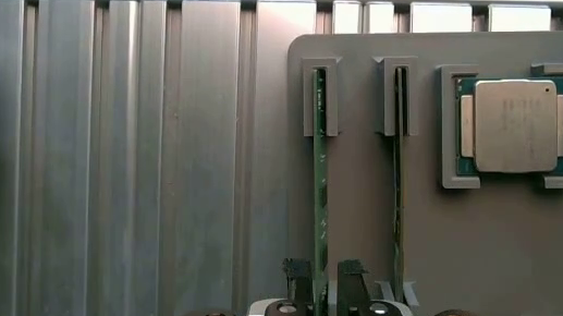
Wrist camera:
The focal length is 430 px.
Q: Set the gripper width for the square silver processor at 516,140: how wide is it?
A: The span of the square silver processor at 516,140 from edge to edge is 1.5 inches.
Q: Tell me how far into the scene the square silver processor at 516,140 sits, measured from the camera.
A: The depth of the square silver processor at 516,140 is 7.8 inches.
